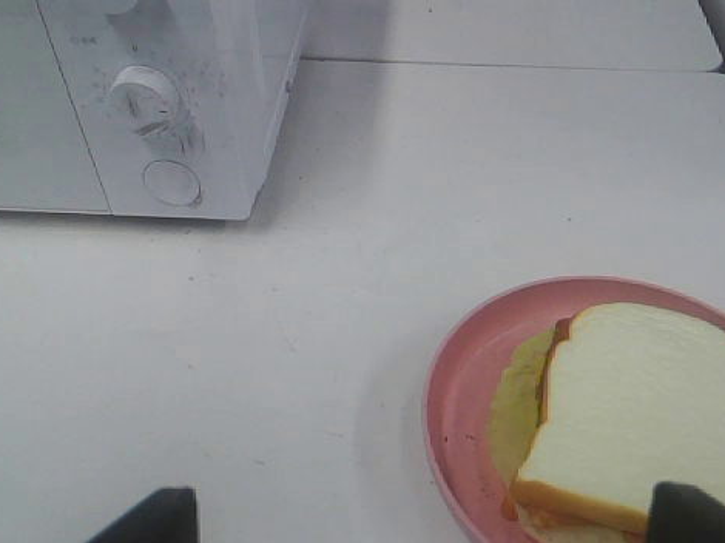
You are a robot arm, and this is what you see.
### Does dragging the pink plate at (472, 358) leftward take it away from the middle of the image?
no

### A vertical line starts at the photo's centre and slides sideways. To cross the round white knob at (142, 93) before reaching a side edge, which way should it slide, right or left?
left

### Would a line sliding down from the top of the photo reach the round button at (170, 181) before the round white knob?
no

